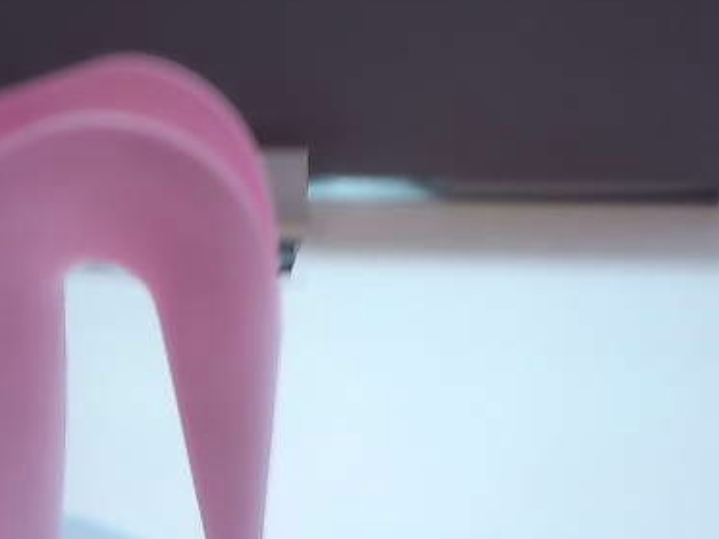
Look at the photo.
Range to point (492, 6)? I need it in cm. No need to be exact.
Approx. 63 cm
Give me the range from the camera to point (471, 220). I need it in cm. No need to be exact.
Approx. 68 cm
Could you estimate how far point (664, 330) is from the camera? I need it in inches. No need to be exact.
Approx. 21 in
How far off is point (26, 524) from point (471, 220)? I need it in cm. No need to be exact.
Approx. 50 cm
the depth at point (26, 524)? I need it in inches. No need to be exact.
Approx. 9 in
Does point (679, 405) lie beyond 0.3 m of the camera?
Yes
